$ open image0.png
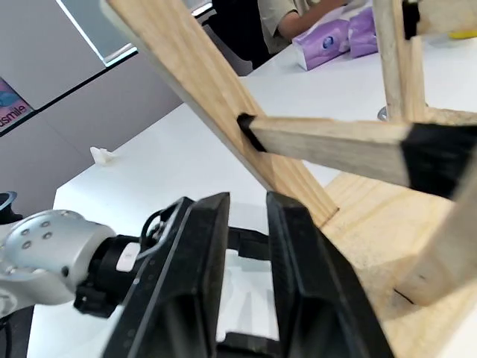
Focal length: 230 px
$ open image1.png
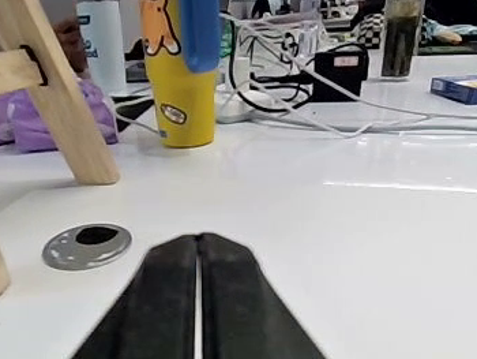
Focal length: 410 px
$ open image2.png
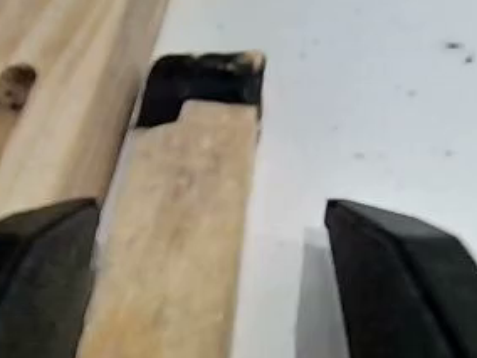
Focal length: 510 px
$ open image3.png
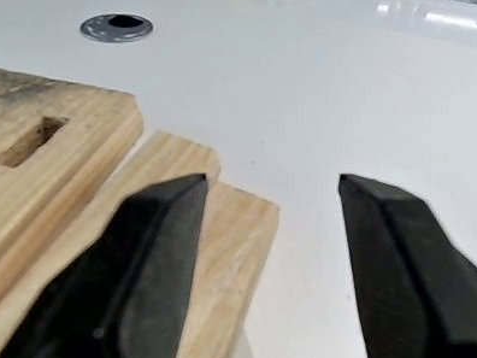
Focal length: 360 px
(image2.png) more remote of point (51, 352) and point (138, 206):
Point (138, 206)
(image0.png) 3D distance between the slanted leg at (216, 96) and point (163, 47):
34 mm
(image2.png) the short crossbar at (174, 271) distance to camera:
92 mm
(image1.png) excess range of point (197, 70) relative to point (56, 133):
90 mm
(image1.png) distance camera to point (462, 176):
375 mm
